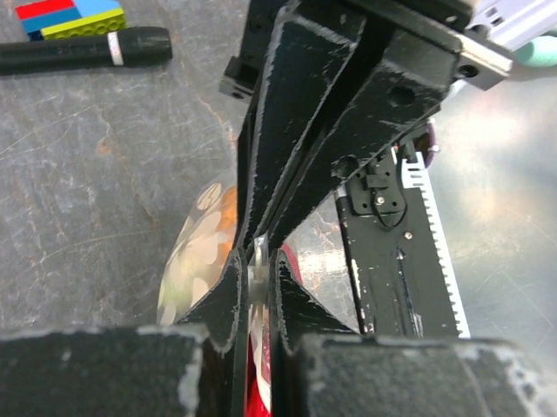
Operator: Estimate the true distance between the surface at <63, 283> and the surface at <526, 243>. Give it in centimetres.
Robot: Best guess: 55.7 cm.
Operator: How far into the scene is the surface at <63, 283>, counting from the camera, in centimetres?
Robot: Close to 36.8 cm.
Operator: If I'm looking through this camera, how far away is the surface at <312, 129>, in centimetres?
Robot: It's about 12.8 cm away.
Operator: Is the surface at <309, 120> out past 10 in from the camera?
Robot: Nope.
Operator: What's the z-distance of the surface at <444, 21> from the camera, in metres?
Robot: I'd estimate 0.109 m.
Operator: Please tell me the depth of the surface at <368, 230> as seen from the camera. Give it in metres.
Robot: The depth is 0.456 m.
